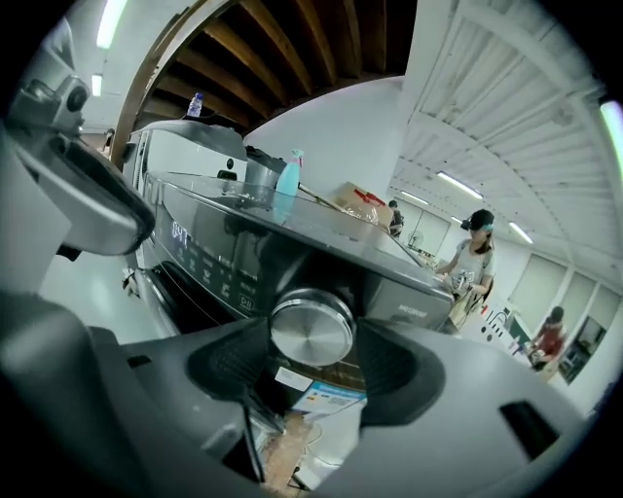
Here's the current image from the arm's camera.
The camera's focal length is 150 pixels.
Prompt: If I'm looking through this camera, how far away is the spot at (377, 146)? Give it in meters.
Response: The depth is 1.274 m.

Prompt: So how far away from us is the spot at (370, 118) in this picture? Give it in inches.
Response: Somewhere near 46.0 in.

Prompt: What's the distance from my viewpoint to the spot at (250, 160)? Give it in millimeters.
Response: Its depth is about 1002 mm.

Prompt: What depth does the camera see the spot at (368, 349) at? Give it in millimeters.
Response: Looks like 72 mm.

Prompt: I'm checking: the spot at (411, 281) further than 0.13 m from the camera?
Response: no

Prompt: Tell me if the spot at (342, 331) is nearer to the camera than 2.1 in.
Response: no

